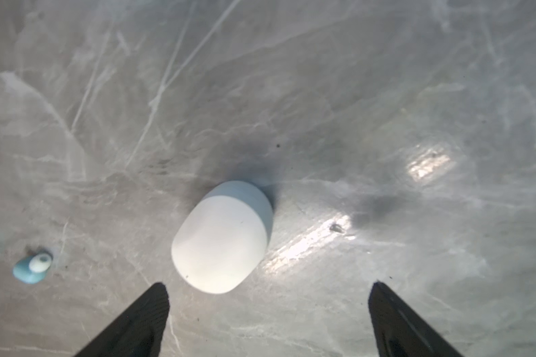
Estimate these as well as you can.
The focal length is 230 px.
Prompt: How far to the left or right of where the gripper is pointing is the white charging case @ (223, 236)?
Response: 2.0 cm left

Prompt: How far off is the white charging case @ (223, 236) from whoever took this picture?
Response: 10.7 cm

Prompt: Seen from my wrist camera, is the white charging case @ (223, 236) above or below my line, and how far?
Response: 1.0 cm up

